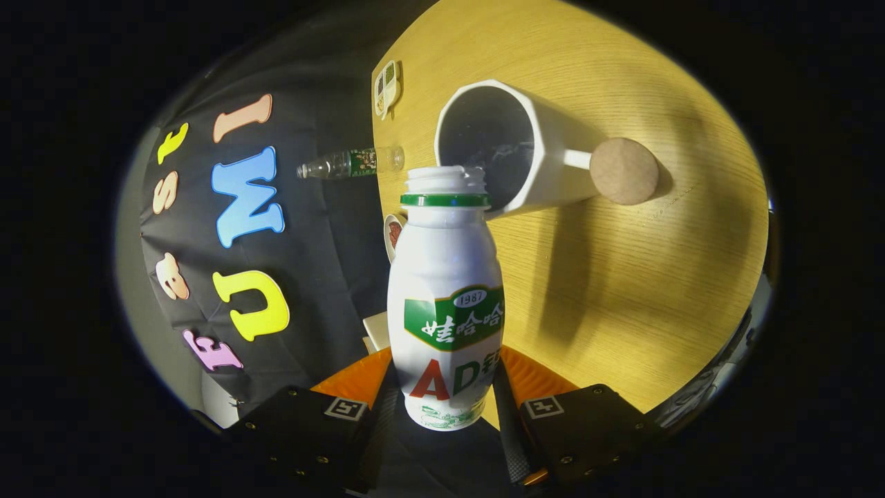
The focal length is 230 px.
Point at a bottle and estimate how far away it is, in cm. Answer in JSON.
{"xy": [444, 284], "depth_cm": 8.2}
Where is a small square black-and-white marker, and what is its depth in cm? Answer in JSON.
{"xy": [346, 409], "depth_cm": 6.2}
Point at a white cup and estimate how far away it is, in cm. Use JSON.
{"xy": [471, 115], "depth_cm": 11.0}
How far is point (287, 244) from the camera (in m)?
0.614
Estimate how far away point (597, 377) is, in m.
0.190
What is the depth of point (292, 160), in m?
0.555
